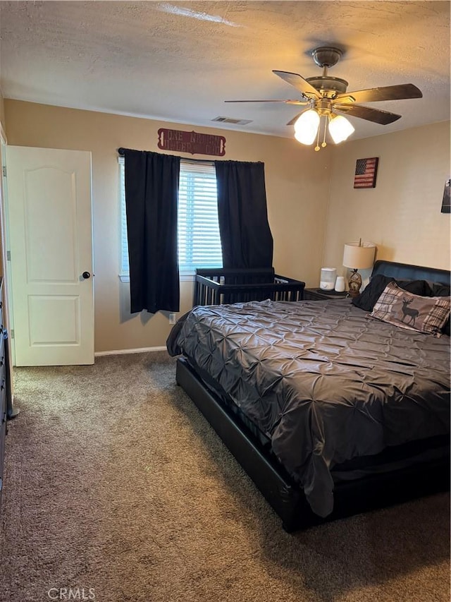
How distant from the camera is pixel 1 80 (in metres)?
3.09

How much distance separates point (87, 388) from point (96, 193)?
1941 mm

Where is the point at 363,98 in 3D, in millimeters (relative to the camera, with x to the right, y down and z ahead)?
(793, -1158, 2307)

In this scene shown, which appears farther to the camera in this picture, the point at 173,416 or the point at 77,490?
the point at 173,416

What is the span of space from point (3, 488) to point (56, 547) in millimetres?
596

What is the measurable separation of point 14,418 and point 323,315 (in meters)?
2.56

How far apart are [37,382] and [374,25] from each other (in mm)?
3569

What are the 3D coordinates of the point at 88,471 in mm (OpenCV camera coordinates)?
(-825, 1026, 2424)

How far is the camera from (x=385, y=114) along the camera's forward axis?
8.35ft

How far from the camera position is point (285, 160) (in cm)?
483

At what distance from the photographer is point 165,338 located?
4.63 meters

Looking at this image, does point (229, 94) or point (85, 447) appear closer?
point (85, 447)

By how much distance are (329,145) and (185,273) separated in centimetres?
242

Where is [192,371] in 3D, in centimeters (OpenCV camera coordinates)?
(-27, 59, 335)

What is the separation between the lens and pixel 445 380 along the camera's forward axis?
7.13 ft

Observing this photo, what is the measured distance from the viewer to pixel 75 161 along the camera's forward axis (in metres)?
3.71

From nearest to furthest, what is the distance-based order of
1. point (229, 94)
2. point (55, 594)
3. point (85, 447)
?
point (55, 594), point (85, 447), point (229, 94)

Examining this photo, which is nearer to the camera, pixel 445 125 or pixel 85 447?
pixel 85 447

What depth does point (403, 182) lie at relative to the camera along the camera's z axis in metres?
4.10

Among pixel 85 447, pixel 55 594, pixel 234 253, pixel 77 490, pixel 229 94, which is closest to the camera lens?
pixel 55 594

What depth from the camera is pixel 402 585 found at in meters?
1.76

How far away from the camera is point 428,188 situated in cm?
384

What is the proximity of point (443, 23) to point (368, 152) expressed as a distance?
2.66m
